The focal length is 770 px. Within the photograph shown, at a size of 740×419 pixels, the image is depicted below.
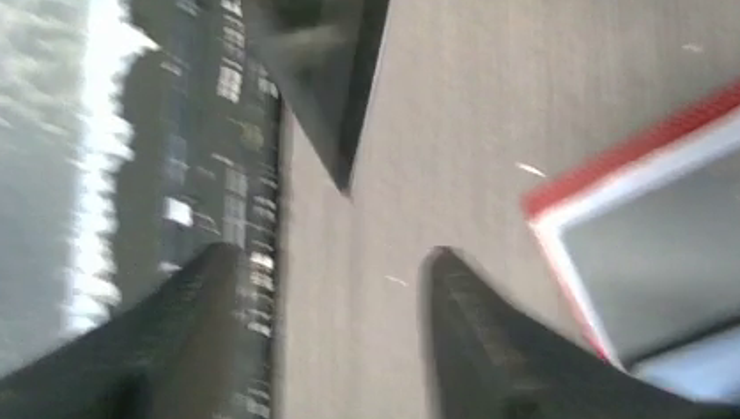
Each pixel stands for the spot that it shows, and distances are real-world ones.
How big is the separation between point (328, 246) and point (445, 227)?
5.7 cm

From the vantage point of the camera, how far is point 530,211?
0.295 metres

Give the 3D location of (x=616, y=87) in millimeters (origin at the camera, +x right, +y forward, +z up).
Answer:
(92, 287, 46)

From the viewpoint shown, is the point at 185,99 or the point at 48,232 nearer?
the point at 185,99

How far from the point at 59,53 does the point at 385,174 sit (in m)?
0.232

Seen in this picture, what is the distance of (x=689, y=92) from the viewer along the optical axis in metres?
0.274

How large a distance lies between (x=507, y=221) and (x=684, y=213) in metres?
0.066

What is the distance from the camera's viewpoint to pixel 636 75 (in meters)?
0.284

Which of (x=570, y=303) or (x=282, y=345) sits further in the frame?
(x=282, y=345)

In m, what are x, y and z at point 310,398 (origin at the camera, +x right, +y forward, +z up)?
(-0.026, 0.337, -0.082)

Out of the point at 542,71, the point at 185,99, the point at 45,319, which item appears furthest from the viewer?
the point at 45,319

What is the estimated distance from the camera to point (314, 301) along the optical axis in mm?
342

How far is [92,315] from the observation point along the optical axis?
402 millimetres

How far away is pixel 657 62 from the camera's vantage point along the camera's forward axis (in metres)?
0.281

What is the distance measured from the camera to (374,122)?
337mm

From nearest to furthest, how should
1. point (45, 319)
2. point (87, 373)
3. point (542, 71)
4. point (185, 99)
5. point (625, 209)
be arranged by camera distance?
point (87, 373) < point (625, 209) < point (542, 71) < point (185, 99) < point (45, 319)

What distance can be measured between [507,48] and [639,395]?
0.248 metres

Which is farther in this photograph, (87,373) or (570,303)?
(570,303)

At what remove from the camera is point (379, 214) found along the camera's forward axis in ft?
1.084

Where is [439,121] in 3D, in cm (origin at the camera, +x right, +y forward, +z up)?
(2.9, 32.1, 3.7)

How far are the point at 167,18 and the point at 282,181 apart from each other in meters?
0.120

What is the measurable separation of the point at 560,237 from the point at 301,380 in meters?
0.132

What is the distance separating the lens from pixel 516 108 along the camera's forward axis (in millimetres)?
306
